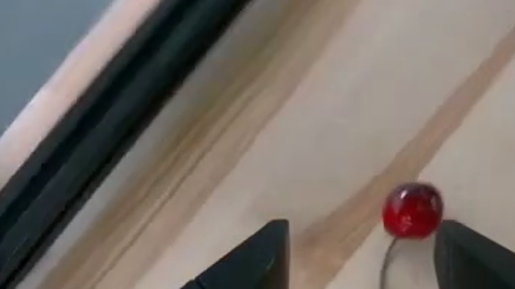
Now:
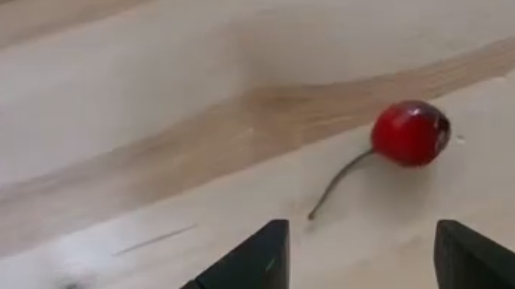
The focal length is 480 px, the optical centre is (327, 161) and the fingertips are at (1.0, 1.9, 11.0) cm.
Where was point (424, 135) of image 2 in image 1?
[421, 206]
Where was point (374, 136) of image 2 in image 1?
[387, 227]
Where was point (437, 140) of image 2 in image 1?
[433, 205]
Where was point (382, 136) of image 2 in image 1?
[393, 224]
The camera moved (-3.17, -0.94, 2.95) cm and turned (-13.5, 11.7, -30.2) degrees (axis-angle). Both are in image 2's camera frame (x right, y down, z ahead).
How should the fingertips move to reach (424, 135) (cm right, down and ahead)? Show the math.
Match in image 1: (421, 206)
Lens distortion: small
Without the rotation = (421, 206) rotated by (13.5, -11.7, 30.2) degrees = (320, 113)
Parallax in x = 320 - 424 = -104 px
Pixels from centre = 320 - 327 = -7 px
Depth = (focal length * move right - pixels from centre * move ahead) / parallax = (480 * (-3.17) - (-7) * 2.95) / (-104) = (-1521.6 - (-20.65)) / (-104) = -1500.95 / (-104) = 14.4 cm
Right of the camera = (x - centre x) * depth / focal length = (424 - 327) * 14.4 / 480 = 2.9 cm
Down from the camera = (y - centre y) * depth / focal length = (135 - 161) * 14.4 / 480 = -0.8 cm
From the fingertips = (right, down, depth) - fingertips = (2.9, -0.8, 14.4) - (1.0, 1.9, 11.0) = (1.9, -2.7, 3.4) cm
If I closed now, would that point be between the fingertips? no
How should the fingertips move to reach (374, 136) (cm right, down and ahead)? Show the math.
Match in image 1: (387, 227)
Lens distortion: small
Without the rotation = (387, 227) rotated by (13.5, -11.7, 30.2) degrees = (281, 114)
Parallax in x = 281 - 374 = -93 px
Pixels from centre = 281 - 327 = -46 px
Depth = (focal length * move right - pixels from centre * move ahead) / parallax = (480 * (-3.17) - (-46) * 2.95) / (-93) = (-1521.6 - (-135.7)) / (-93) = -1385.9 / (-93) = 14.9 cm
Right of the camera = (x - centre x) * depth / focal length = (374 - 327) * 14.9 / 480 = 1.5 cm
Down from the camera = (y - centre y) * depth / focal length = (136 - 161) * 14.9 / 480 = -0.8 cm
From the fingertips = (right, down, depth) - fingertips = (1.5, -0.8, 14.9) - (1.0, 1.9, 11.0) = (0.5, -2.7, 3.9) cm
If I closed now, would that point be between the fingertips? no
